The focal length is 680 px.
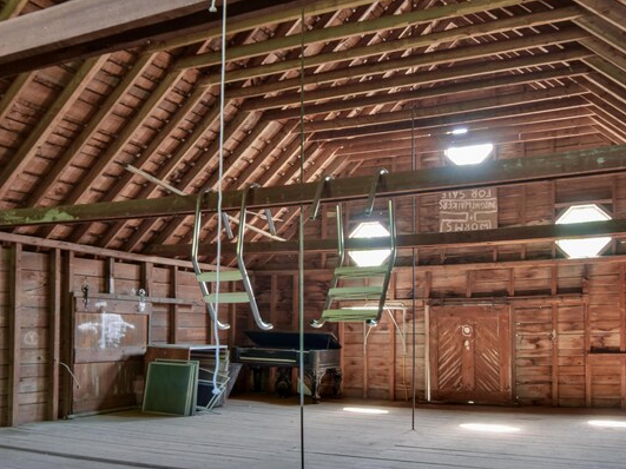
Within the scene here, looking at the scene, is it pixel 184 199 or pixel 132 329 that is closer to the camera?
pixel 184 199

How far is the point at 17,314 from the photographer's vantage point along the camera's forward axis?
27.4ft

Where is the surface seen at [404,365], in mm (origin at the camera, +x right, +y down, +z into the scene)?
(1583, 2264, 11713)

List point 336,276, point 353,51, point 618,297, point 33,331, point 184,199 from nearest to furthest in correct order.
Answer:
point 336,276, point 184,199, point 353,51, point 33,331, point 618,297

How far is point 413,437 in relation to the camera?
7.60 m

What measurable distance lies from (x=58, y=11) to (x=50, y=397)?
720 centimetres

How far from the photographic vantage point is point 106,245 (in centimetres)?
971

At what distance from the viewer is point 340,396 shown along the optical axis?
1197cm

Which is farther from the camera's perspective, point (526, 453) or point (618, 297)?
point (618, 297)

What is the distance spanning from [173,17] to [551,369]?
981 centimetres

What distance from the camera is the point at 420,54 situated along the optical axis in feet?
25.4

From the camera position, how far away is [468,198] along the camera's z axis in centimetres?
1150

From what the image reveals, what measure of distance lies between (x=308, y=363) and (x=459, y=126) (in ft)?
14.6

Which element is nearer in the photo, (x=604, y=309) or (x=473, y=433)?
(x=473, y=433)

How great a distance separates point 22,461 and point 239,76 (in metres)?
4.58

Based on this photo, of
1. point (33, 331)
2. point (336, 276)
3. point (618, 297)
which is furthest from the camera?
point (618, 297)

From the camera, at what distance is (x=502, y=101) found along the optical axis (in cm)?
896

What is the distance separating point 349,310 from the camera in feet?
15.4

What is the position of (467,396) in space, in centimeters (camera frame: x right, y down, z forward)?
(254, 267, 1121)

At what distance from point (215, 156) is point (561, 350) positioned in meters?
6.20

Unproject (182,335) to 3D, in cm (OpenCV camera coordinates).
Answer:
(-219, 169, 1135)

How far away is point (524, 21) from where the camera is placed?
651 centimetres

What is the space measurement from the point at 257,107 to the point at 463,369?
567 centimetres
